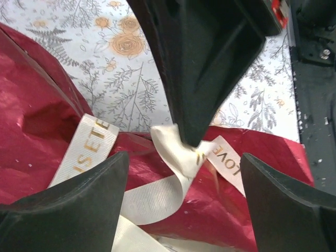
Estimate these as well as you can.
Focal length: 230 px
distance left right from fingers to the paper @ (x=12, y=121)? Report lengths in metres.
Just about 0.104 metres left.
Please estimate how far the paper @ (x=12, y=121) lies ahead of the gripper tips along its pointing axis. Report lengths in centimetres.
0.8 centimetres from the fingertips.
